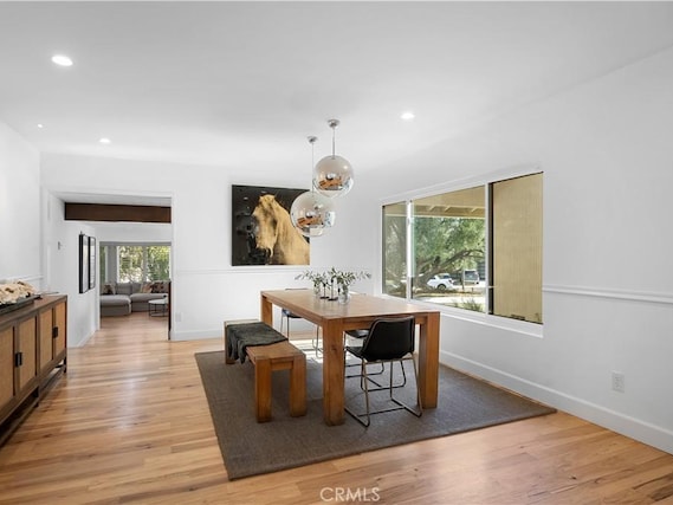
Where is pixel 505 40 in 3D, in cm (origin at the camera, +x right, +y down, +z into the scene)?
(95, -119, 241)

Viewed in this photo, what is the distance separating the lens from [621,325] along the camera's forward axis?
283cm

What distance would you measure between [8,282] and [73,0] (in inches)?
102

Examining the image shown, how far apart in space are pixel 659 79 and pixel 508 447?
96.7 inches

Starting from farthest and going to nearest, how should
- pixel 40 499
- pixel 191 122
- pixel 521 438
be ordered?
pixel 191 122, pixel 521 438, pixel 40 499

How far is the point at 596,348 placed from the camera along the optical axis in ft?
9.82

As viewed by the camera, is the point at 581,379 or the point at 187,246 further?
the point at 187,246

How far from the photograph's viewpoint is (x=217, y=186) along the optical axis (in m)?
6.10

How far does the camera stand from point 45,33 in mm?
2407

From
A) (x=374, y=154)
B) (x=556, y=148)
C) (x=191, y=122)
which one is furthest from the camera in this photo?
(x=374, y=154)

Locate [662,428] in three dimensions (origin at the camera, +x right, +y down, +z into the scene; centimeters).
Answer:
(201, 108, 259)

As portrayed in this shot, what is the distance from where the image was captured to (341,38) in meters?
2.40

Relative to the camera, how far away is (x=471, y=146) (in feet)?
13.7

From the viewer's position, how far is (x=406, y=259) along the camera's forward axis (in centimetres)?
570

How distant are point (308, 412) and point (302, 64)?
245 centimetres

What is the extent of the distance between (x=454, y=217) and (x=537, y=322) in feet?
5.06

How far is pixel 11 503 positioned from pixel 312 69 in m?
2.87

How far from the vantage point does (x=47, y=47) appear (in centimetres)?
257

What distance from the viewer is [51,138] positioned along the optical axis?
182 inches

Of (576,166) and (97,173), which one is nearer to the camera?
(576,166)

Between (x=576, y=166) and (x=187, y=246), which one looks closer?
(x=576, y=166)

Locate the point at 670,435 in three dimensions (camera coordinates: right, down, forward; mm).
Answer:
(2013, 1106, 2546)

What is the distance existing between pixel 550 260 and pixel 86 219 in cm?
659
